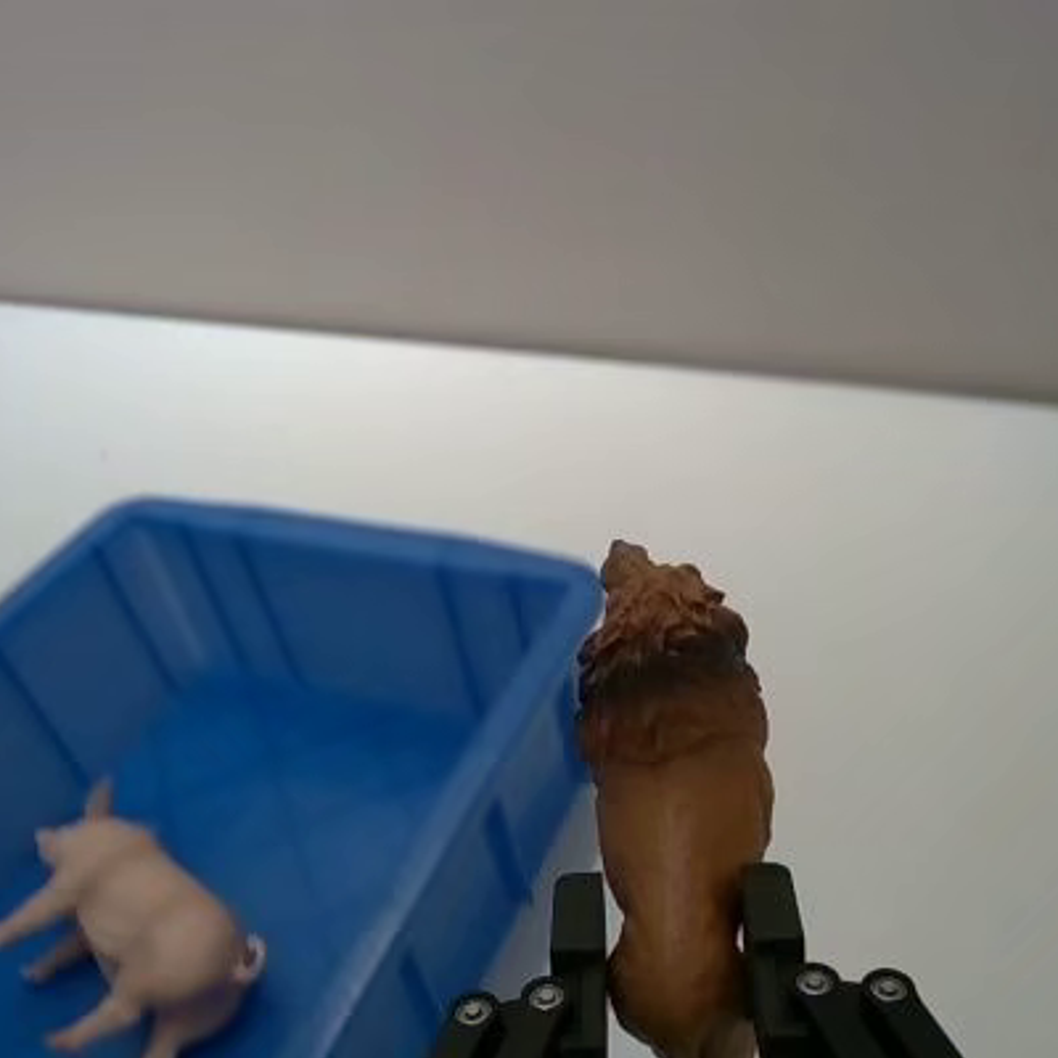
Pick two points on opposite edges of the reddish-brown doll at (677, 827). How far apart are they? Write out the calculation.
Actual size ≈ 2.9 cm
Edges: (599, 834), (770, 820)
Size in pixels = √((770 − 599)² + (834 − 820)²) = 172 px
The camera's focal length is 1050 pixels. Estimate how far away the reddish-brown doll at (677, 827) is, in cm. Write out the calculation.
Depth = focal length × actual size / size in pixels = 1050 × 2.9 / 172 = 17.7 cm
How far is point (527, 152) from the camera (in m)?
0.485
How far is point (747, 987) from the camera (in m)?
0.160
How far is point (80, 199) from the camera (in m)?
0.584
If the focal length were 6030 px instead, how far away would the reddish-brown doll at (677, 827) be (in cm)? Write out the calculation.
Depth = focal length × actual size / size in pixels = 6030 × 2.9 / 172 = 101.7 cm
